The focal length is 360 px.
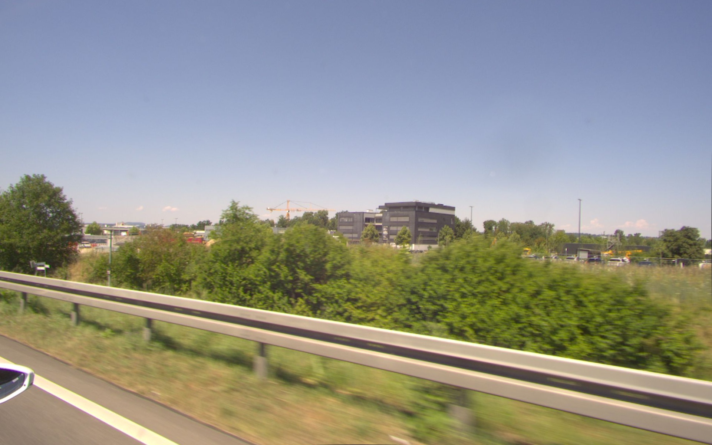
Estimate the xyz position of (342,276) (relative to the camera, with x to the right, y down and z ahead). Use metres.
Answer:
(-0.65, 2.08, 16.88)

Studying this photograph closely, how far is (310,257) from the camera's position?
16413 mm

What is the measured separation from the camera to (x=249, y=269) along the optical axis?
59.5 feet

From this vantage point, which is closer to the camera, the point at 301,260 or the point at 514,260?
the point at 514,260

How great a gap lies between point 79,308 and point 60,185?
33398 millimetres

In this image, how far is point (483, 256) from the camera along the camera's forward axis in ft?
44.4

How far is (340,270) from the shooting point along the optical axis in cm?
1633

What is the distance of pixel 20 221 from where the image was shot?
2944 centimetres

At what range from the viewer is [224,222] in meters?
21.1

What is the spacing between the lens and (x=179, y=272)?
77.9 feet

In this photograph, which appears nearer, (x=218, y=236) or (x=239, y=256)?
(x=239, y=256)

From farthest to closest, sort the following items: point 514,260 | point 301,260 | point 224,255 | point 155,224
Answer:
1. point 155,224
2. point 224,255
3. point 301,260
4. point 514,260

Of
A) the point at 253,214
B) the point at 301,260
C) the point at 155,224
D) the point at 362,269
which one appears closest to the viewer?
the point at 362,269

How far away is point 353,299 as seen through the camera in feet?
59.5

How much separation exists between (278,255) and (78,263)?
23921 mm

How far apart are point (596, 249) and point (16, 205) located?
94.5 metres

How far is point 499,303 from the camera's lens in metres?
12.4

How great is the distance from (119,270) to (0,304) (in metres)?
17.9

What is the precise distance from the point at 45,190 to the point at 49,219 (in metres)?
4.04

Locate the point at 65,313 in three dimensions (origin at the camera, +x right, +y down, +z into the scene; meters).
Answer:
(-4.83, 1.35, 6.05)

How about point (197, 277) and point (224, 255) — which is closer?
point (224, 255)

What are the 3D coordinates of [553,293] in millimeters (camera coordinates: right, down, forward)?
(6182, 1954, 11430)

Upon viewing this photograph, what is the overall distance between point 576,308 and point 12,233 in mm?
39553
